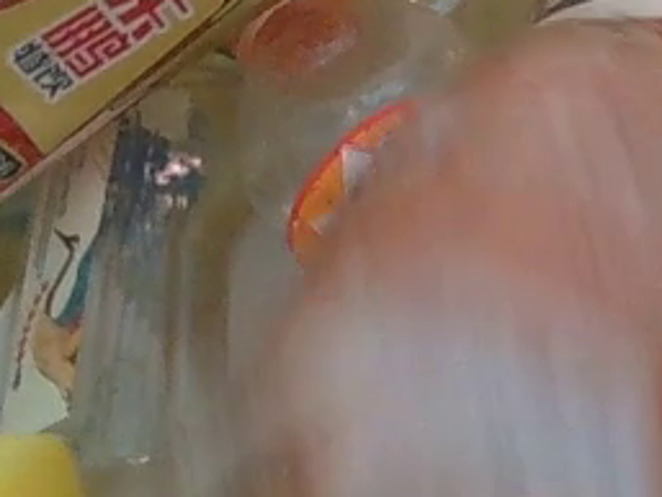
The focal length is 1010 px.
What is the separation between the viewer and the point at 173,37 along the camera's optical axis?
0.698 ft

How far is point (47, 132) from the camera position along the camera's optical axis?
0.711 feet

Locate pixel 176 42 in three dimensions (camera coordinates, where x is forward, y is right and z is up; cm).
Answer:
(21.4, -3.1, 4.3)

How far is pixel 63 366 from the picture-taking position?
220mm

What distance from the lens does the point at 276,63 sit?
228 millimetres

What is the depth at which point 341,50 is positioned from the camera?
8.76 inches

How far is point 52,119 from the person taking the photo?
215 millimetres

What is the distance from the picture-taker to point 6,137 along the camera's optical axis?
21.4 centimetres

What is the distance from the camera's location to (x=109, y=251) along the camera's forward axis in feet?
0.757

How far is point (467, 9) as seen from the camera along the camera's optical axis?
268 mm
